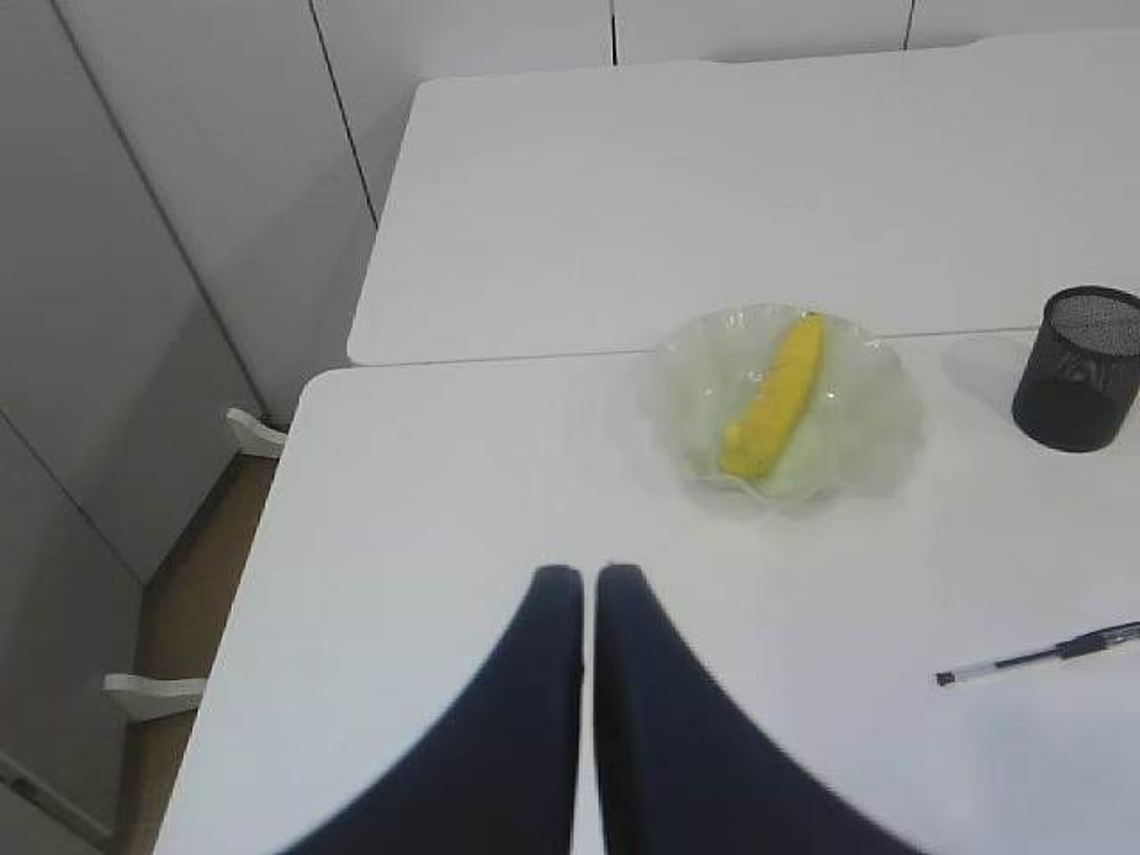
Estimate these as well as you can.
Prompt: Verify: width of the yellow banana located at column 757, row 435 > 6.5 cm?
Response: nope

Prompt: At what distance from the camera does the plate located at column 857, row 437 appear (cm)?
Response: Roughly 71.4 cm.

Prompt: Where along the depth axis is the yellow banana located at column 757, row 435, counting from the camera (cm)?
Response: Approximately 67.1 cm.

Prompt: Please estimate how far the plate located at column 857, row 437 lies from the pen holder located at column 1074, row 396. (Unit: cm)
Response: approx 15.7 cm

